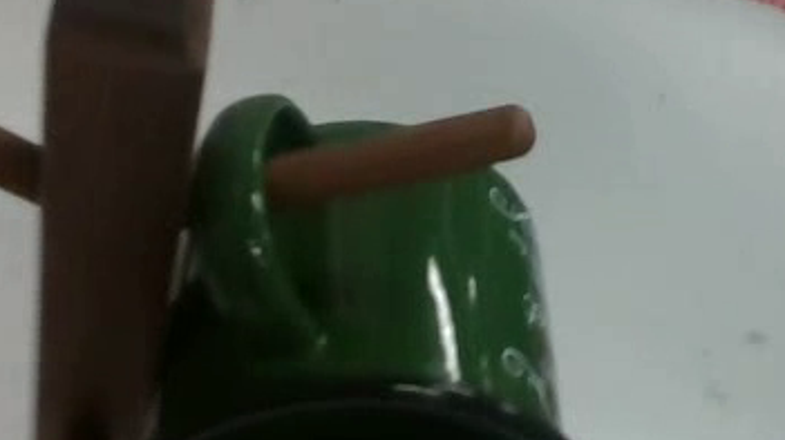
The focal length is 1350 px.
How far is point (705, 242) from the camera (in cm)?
63.7
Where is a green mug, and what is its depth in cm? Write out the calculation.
Location: (356, 342)
Edges: (168, 342), (555, 417)
Span in pixels = sqrt((555 - 168)^2 + (417 - 342)^2) = 394 px
True span: about 7.2 cm
Depth = focal length * true span / span in pixels = 1350 * 7.2 / 394 = 24.7 cm
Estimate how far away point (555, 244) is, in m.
0.611
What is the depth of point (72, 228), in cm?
22.2
